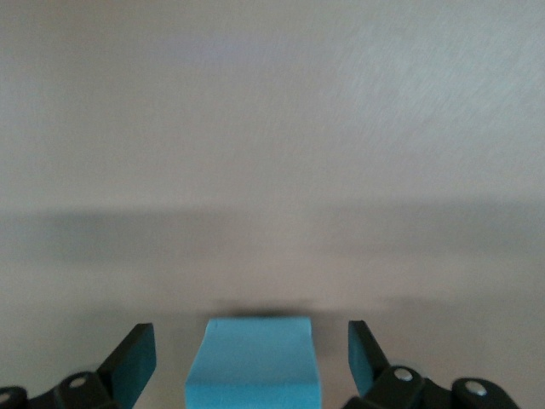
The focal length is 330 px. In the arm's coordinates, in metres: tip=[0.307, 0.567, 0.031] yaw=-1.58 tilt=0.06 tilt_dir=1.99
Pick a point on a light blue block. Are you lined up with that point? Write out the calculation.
Light blue block: at (253, 362)
Spot straight below the gripper: (259, 296)
Gap right in the picture ≈ 0.001 m
Gap up in the picture ≈ -0.012 m
Picture right, in the arm's axes = (cos(yaw), sin(yaw)) = (cos(-1.58), sin(-1.58)) = (-0.009, -1.000)
Picture up, in the arm's axes = (-sin(yaw), cos(yaw)) = (1.000, -0.009)
Move = gap right · picture right + gap up · picture up = 0.001 · (-0.009, -1.000) + (-0.012) · (1.000, -0.009) = (-0.012, -0.001) m
Goal = tip + move = (0.307, 0.567) + (-0.012, -0.001) = (0.295, 0.566) m
Length of the move = √((-0.012)² + (-0.001)²) = 0.012 m
Lined up (within 0.02 m)? 0.012 < 0.02, so yes
